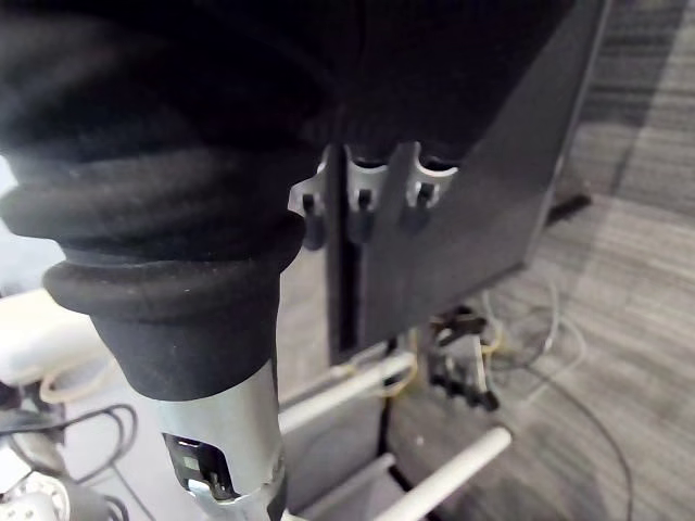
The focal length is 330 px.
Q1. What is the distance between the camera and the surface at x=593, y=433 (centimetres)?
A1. Roughly 79.0 cm.

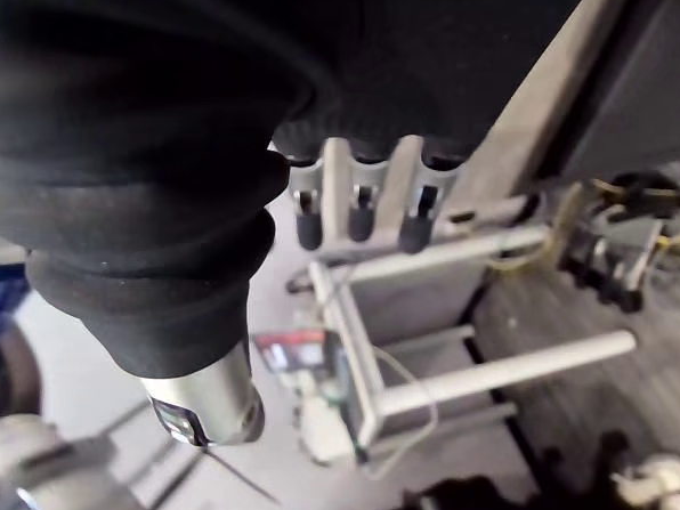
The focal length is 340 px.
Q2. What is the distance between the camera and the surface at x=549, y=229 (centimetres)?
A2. Roughly 103.1 cm.

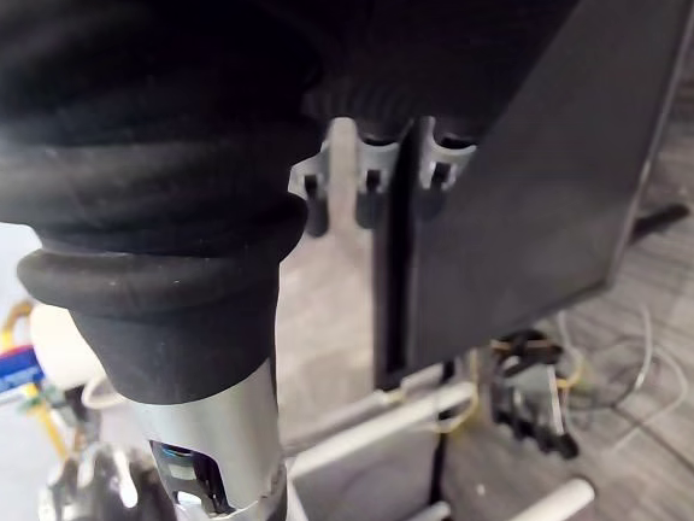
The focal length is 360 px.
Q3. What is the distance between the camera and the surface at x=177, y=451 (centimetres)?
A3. Roughly 7.2 cm.

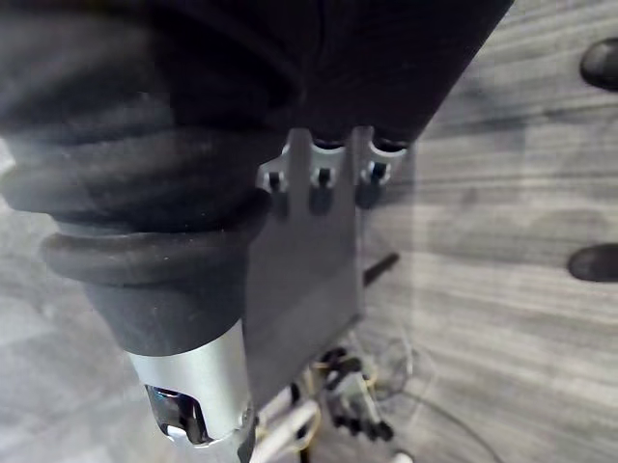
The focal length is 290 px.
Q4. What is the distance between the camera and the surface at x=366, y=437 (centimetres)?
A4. Roughly 112.7 cm.

